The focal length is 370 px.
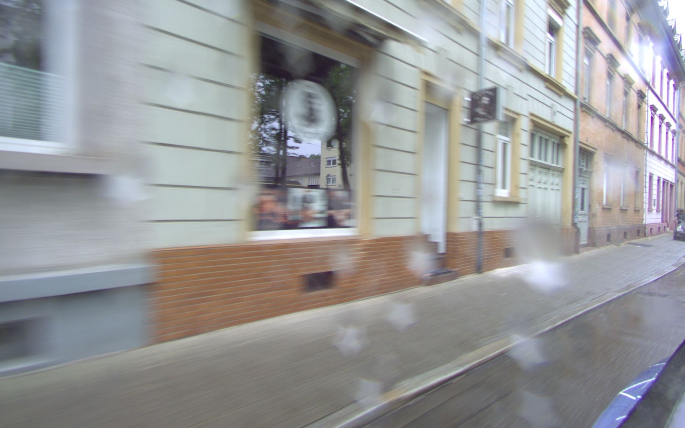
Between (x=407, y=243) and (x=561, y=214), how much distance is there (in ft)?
26.6

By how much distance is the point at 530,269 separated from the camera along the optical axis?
845cm

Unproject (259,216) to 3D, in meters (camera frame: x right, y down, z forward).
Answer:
(-1.00, 0.03, 4.37)

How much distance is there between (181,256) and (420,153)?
4.18m

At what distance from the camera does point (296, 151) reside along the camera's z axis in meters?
10.5

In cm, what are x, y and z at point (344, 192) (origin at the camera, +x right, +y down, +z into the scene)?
(3, -30, 533)

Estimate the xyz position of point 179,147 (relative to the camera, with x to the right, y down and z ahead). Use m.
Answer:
(-1.61, -0.63, 3.60)

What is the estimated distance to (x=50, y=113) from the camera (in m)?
3.12

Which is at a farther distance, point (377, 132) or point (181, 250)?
point (377, 132)

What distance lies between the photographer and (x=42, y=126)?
9.83 ft

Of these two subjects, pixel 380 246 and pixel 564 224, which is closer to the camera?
pixel 380 246

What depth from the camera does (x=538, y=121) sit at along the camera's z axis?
9.83 meters

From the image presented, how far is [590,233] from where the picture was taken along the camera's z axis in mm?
13577

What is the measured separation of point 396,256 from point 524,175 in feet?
17.0

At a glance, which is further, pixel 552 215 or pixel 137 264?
pixel 552 215

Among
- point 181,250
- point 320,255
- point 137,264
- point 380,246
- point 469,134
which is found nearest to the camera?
point 137,264

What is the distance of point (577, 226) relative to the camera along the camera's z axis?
11813 millimetres

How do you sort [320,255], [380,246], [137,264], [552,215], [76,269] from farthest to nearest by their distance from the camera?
[552,215] → [380,246] → [320,255] → [137,264] → [76,269]

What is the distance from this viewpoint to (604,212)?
14157 millimetres

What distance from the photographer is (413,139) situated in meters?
6.12

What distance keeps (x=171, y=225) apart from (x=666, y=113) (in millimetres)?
29305

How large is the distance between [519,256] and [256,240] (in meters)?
6.99

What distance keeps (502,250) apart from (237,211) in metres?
6.32
